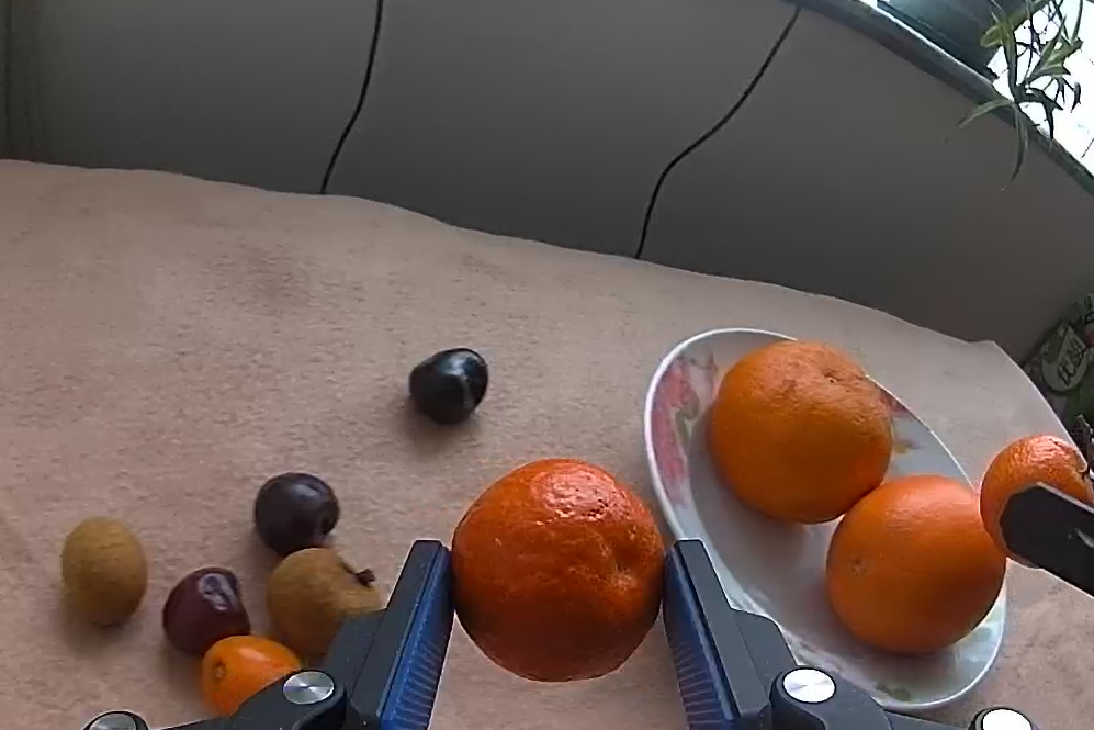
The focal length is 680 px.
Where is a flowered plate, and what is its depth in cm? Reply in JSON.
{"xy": [683, 392], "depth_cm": 25.7}
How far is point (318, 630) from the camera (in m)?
0.153
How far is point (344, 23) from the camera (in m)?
0.365
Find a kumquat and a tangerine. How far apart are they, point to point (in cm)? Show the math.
Kumquat: at (244, 669), depth ≈ 13.3 cm
Tangerine: at (559, 568), depth ≈ 10.6 cm
Difference across the image ≈ 8.1 cm
Depth difference = 13.3 - 10.6 = 2.7 cm
Distance = √(difference across the image² + depth difference²) = √(8.1² + 2.7²) = 8.5 cm
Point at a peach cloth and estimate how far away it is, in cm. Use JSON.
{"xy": [24, 337], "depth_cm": 18.8}
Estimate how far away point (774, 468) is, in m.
0.225
